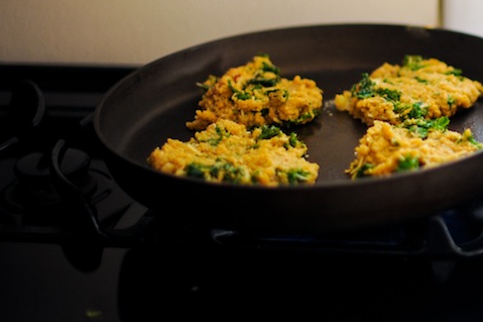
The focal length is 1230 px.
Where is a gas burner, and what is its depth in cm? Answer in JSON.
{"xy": [49, 188], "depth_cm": 82.3}
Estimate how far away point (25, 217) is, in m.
0.807
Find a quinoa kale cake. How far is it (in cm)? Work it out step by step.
Pixel: (238, 155)
Opposite edges: (151, 153), (317, 166)
Size in the image = sqrt((317 - 151)^2 + (166 - 153)^2) = 167 px
True size ≈ 10.5 cm
Depth = focal length * true size / size in the image = 1230 * 10.5 / 167 = 77.3 cm
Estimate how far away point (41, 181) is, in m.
0.820
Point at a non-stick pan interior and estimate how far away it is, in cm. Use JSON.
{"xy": [333, 129], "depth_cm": 84.7}
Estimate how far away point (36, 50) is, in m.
1.016
